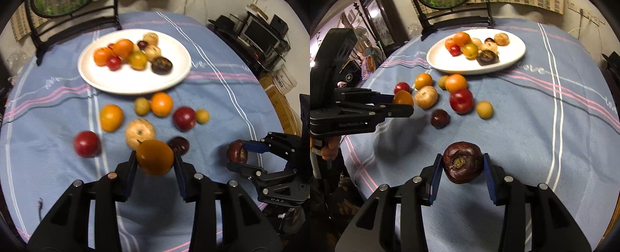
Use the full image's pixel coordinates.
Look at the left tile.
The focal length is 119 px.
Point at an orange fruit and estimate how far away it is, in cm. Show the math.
Pixel: (155, 157)
Edge pixels: (136, 158), (174, 158)
Span in pixels = 174 − 136 = 38 px
Physical span ≈ 3.5 cm
Distance = focal length × physical span ÷ span in pixels = 119 × 3.5 ÷ 38 = 11.0 cm
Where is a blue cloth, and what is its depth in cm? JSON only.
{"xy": [213, 108], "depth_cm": 21.9}
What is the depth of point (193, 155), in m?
0.18
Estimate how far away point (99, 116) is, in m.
0.19
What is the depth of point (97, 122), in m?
0.18
